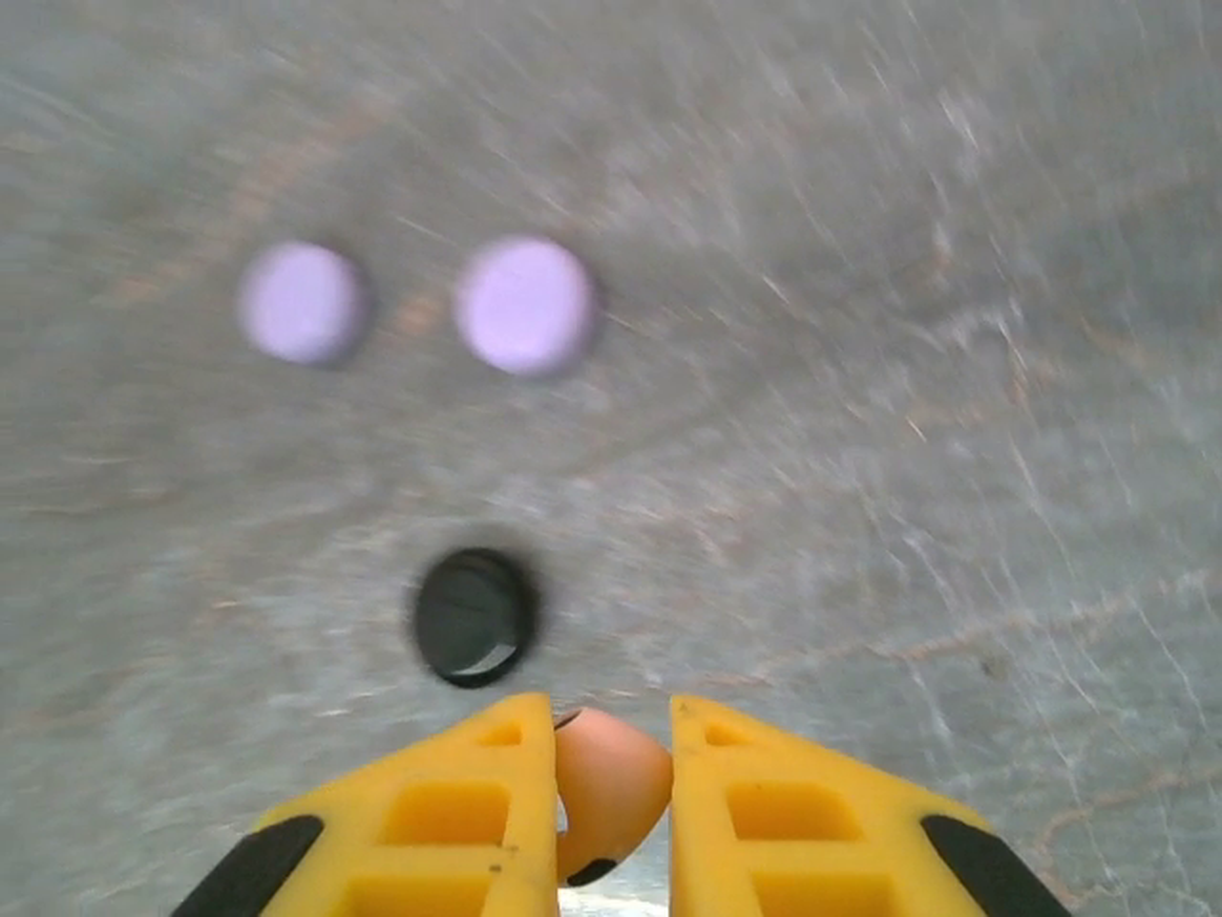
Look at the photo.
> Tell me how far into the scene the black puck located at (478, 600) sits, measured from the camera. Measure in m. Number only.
0.256
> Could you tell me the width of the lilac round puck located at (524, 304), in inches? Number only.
2.1
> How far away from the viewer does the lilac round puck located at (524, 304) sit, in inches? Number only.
10.4
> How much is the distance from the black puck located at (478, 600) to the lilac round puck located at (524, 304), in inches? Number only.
4.1
